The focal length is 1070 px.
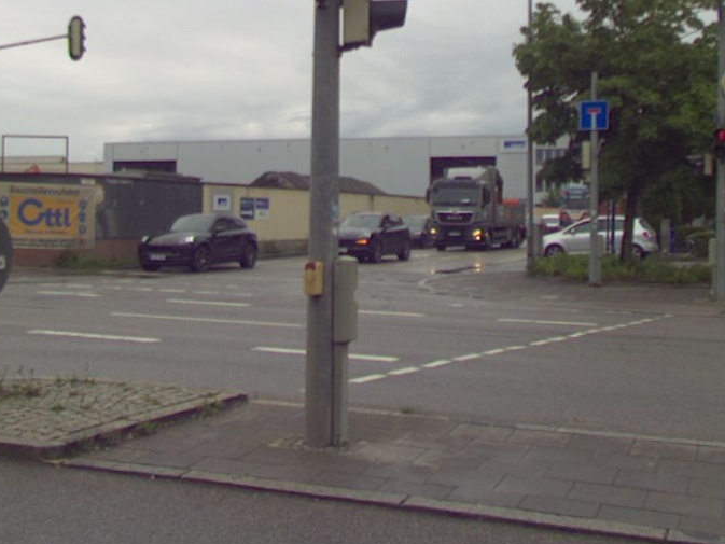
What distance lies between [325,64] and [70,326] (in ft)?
25.8

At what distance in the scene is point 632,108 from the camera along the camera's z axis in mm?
23401

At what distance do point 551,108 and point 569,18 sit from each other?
3.78m

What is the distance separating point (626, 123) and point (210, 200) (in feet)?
56.5

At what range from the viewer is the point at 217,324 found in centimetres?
1442

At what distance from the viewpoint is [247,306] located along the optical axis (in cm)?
1876

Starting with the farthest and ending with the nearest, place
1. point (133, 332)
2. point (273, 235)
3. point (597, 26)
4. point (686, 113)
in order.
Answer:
point (273, 235) → point (686, 113) → point (597, 26) → point (133, 332)

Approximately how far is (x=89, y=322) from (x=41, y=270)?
51.7 feet

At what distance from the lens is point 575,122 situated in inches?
1067

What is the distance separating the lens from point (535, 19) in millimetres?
25197

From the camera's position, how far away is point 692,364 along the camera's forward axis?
11.1 m

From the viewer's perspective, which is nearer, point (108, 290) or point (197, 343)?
point (197, 343)

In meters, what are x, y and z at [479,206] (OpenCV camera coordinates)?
(5.13, -2.88, 48.09)

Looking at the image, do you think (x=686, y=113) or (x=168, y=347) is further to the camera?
(x=686, y=113)

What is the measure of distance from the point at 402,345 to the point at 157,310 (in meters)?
6.04

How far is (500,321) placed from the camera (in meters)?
17.2

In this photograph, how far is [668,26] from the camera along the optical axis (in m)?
23.4

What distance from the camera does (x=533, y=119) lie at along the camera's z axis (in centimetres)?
2688

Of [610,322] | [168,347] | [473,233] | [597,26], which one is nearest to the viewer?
[168,347]

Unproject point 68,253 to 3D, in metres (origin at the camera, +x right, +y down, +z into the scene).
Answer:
(-8.22, -0.50, 29.49)

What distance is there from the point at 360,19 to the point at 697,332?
1055cm

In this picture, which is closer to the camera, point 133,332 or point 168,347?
point 168,347

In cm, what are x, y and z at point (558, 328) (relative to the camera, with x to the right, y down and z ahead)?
(270, 74, 1535)
